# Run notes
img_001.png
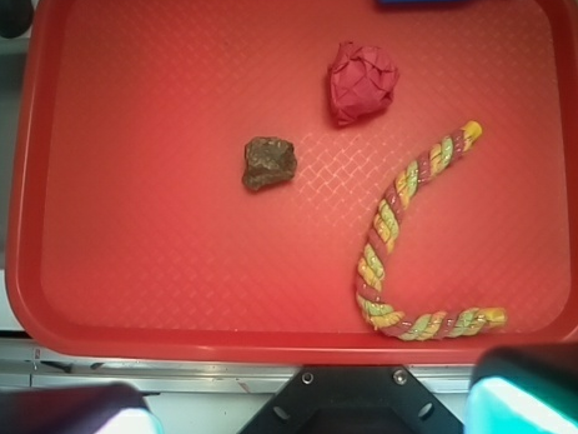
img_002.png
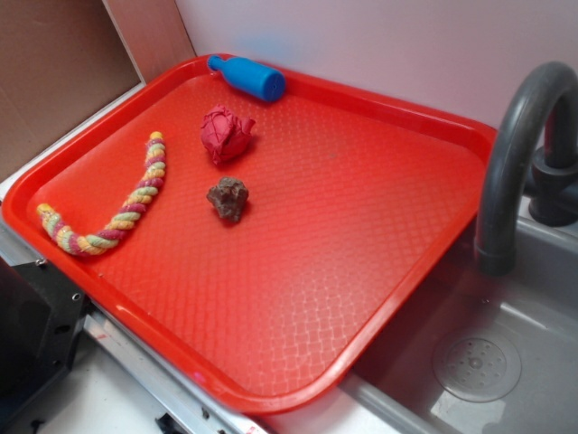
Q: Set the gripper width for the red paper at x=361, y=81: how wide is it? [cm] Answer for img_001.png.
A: about 4.4 cm
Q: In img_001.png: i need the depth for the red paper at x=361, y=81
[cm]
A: about 26.0 cm
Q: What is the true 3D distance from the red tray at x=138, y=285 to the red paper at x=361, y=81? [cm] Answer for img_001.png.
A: about 20.4 cm
